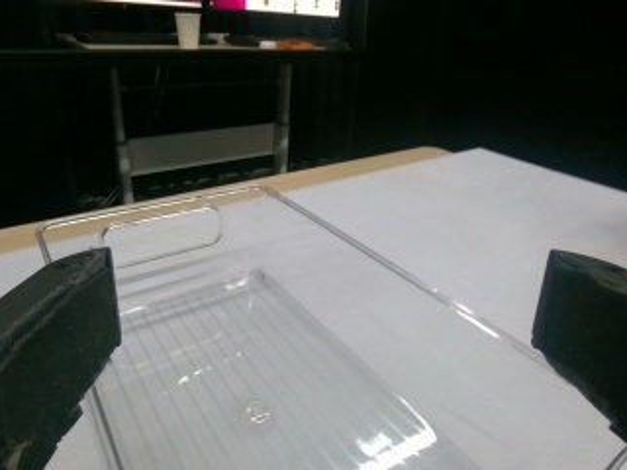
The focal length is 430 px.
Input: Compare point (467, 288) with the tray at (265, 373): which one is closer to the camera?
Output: the tray at (265, 373)
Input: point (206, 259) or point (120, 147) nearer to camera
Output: point (206, 259)
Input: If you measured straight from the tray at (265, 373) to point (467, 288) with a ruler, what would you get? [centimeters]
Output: 19.8 cm
